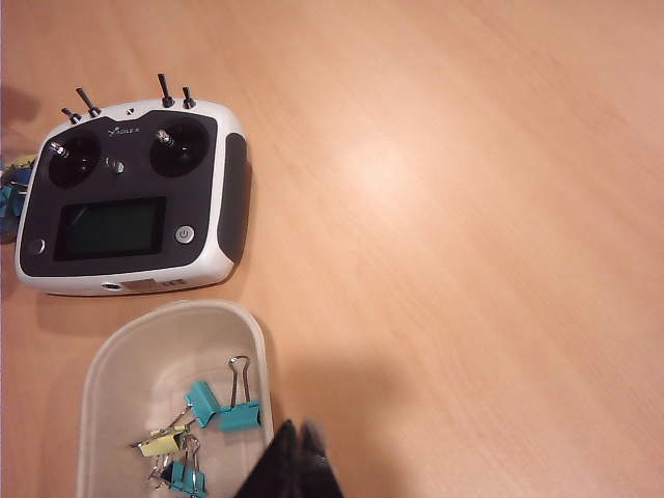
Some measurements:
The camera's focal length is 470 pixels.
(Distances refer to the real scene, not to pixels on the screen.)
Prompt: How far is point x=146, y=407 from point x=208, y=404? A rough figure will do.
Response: Point x=208, y=404 lies at a distance from point x=146, y=407 of about 4 centimeters.

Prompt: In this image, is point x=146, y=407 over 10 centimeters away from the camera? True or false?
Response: True.

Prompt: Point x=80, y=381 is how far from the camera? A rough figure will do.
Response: As far as I can tell, point x=80, y=381 is 35 centimeters from the camera.

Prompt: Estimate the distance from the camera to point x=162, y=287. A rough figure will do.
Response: Point x=162, y=287 sits 35 centimeters from the camera.

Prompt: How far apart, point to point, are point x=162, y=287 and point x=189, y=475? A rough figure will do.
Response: The direct distance between point x=162, y=287 and point x=189, y=475 works out to 13 centimeters.

